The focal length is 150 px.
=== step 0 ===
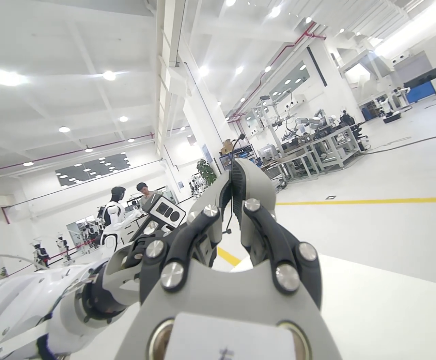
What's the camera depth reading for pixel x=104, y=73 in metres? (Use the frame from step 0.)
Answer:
6.10
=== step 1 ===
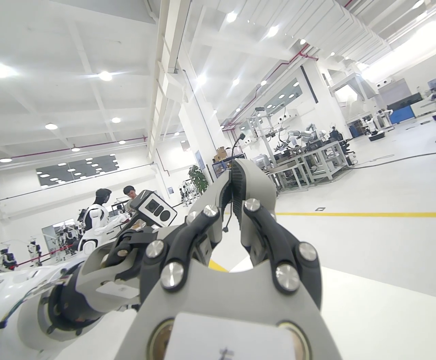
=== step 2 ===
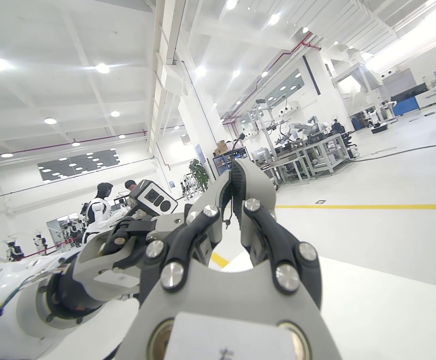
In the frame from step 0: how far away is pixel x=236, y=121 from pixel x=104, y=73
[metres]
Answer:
6.52
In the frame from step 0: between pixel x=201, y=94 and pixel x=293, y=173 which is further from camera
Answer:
pixel x=201, y=94
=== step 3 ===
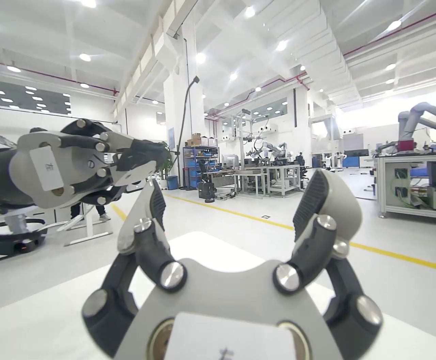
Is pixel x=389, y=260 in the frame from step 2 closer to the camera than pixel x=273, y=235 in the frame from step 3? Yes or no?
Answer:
yes
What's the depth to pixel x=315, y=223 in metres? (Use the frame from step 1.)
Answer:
2.02
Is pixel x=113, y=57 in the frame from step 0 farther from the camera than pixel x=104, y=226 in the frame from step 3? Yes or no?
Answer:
yes
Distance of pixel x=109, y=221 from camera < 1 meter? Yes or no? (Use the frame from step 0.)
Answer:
no
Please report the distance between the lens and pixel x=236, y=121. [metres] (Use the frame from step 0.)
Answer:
9.64
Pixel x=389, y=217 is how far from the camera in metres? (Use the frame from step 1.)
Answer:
1.59
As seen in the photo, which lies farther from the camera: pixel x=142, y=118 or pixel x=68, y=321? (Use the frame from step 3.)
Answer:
pixel x=142, y=118
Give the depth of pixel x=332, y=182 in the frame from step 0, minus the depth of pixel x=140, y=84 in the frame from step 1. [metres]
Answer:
-4.11
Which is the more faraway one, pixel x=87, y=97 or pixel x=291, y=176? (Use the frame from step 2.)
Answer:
pixel x=87, y=97
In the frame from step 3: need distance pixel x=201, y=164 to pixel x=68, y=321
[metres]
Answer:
4.73
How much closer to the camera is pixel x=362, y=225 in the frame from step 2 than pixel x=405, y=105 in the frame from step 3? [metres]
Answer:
5.16
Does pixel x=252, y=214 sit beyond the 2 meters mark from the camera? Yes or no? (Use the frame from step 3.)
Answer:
yes
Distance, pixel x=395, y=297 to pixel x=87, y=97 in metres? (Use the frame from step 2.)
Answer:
9.81
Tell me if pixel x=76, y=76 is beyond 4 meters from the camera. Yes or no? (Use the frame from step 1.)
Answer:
yes
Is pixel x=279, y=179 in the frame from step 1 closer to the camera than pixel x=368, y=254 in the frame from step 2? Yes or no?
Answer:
no
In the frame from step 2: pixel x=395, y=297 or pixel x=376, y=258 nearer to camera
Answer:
pixel x=395, y=297
